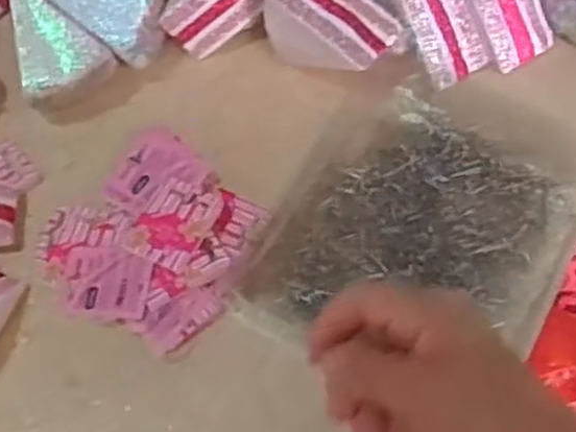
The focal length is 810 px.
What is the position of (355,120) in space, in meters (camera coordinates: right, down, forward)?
(0.050, -0.070, 0.602)

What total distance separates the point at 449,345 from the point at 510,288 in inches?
8.38

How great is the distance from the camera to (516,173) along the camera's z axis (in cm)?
58.2

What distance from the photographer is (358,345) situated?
37.0 centimetres

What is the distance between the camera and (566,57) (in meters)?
0.631

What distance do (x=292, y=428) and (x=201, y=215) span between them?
0.150 metres

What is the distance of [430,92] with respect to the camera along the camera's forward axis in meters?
0.616

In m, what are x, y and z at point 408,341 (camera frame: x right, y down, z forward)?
(0.052, 0.054, 0.353)

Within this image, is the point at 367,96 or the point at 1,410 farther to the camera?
the point at 367,96

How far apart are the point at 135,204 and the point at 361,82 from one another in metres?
0.192

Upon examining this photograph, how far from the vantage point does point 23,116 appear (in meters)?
0.619

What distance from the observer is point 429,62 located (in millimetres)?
614

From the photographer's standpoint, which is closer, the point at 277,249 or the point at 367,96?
the point at 277,249

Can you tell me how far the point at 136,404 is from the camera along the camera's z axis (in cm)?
51.1

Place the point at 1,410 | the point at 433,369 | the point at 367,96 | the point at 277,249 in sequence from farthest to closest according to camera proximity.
the point at 367,96 → the point at 277,249 → the point at 1,410 → the point at 433,369

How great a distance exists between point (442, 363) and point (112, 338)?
250 millimetres

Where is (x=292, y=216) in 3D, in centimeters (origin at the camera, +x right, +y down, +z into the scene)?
(0.3, 0.0, 56.3)

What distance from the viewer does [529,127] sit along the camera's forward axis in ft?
1.948

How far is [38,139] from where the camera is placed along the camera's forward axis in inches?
23.94

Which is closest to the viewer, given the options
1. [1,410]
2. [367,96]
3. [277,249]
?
[1,410]

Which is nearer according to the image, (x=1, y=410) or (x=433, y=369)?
(x=433, y=369)

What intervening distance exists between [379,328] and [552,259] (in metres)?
0.232

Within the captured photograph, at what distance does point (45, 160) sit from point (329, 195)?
0.700 feet
